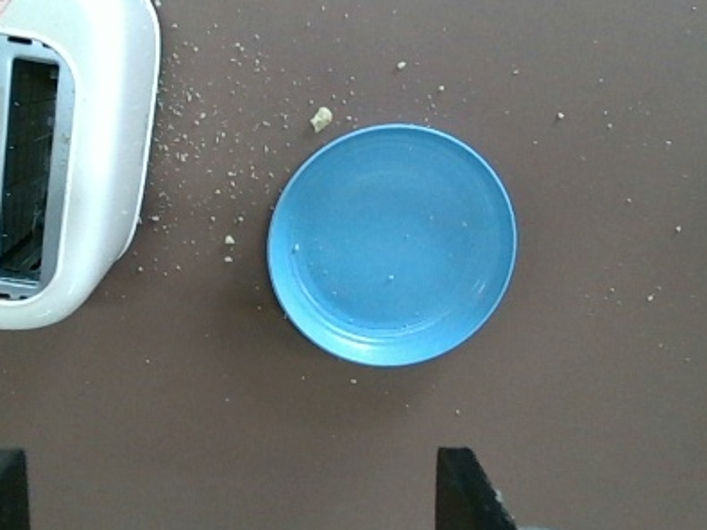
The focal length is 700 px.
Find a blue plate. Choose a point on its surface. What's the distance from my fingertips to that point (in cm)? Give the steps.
Where the fingertips would meet: pixel (234, 463), depth: about 16.4 cm
Blue plate: pixel (392, 237), depth: about 56.4 cm
Ahead = object depth - fingertip depth = 56.4 - 16.4 = 40.0 cm
Right of the fingertips: about 10.4 cm
Down from the fingertips: about -3.3 cm
Straight-line distance = sqrt(ahead^2 + right^2 + down^2) = sqrt(40.0^2 + 10.4^2 + (-3.3)^2) = 41.5 cm
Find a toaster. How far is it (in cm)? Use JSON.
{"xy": [59, 31], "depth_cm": 36.8}
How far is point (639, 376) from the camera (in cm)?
60.6
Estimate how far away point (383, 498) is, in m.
0.619
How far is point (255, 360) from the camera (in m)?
0.586
